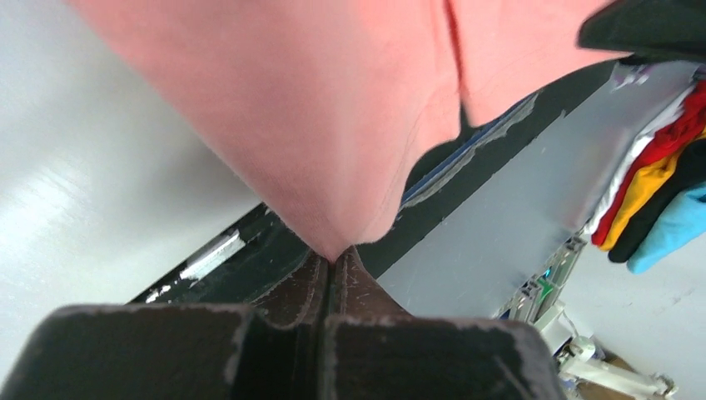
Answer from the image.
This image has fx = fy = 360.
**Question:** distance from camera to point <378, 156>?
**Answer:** 16.1 cm

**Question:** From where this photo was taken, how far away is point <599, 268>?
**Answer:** 148.8 cm

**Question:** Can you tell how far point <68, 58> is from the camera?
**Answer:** 9.2 cm

